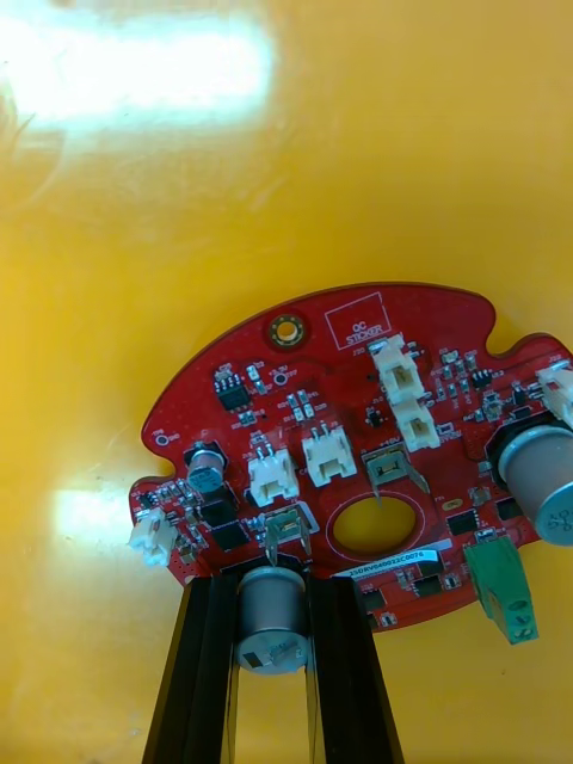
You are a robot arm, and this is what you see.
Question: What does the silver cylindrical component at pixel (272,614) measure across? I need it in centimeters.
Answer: 1.4

